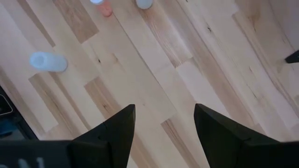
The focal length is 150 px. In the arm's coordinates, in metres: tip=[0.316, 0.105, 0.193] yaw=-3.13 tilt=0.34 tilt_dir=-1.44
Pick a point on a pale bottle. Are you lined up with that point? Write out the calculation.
Pale bottle: pixel (48, 61)
Where the gripper would land: (160, 92)
Offset right in the picture ≈ -0.188 m
Offset up in the picture ≈ 0.055 m
Picture right, in the arm's axes = (cos(yaw), sin(yaw)) = (cos(-3.13), sin(-3.13)) = (-1.000, -0.012)
Picture up, in the arm's axes = (-sin(yaw), cos(yaw)) = (0.012, -1.000)
Move = offset right × picture right + offset up × picture up = -0.188 × (-1.000, -0.012) + 0.055 × (0.012, -1.000) = (0.189, -0.053) m
New position = tip + move = (0.316, 0.105) + (0.189, -0.053) = (0.505, 0.052) m
Length of the move = √(0.189² + (-0.053)²) = 0.196 m
Lined up (within 0.02 m)? 0.196 ≥ 0.02, so no
